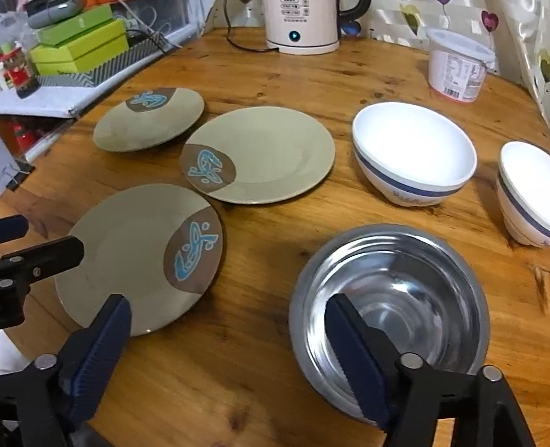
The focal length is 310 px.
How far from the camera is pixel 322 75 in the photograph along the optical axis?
0.433 m

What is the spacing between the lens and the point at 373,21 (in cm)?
53.8

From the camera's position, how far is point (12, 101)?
556 millimetres

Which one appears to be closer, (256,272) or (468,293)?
(468,293)

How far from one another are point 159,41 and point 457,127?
0.649 metres

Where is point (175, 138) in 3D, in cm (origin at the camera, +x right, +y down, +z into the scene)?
(-11.6, -10.1, 34.2)

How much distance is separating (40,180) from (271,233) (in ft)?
1.033

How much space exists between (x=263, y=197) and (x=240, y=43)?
1.552 feet

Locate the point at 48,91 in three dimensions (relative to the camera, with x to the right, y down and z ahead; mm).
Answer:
(-526, -319, 535)

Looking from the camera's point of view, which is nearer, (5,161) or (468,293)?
(468,293)

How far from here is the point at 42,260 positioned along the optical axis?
12.4cm

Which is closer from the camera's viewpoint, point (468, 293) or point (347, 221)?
point (468, 293)

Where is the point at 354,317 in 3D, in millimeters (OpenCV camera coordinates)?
(28, 31, 98)

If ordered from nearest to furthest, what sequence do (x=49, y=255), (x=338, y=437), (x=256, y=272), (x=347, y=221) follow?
(x=49, y=255)
(x=338, y=437)
(x=256, y=272)
(x=347, y=221)

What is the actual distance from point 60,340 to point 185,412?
4.73 inches

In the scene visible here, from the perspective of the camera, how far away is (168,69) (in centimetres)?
49.1

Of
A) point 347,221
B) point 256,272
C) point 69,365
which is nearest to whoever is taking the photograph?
point 69,365

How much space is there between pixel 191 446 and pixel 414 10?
2.578ft

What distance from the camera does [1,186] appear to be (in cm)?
84.2

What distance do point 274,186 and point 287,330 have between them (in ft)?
0.403

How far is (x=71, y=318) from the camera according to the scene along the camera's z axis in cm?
20.2

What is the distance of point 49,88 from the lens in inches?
21.58

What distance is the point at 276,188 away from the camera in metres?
0.263
